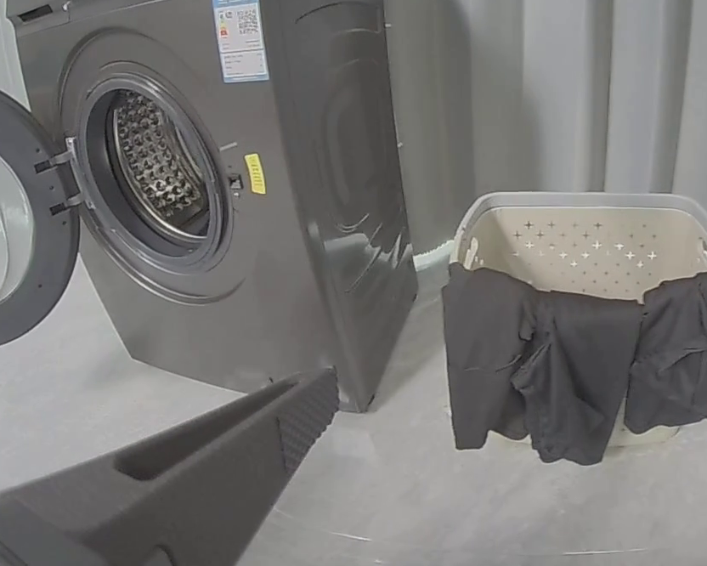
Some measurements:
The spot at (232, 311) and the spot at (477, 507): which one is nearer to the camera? spot at (477, 507)
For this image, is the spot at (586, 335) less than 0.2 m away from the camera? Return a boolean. false
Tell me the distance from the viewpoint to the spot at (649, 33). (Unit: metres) 0.672
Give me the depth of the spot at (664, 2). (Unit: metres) 0.608
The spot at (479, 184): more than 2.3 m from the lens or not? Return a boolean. false
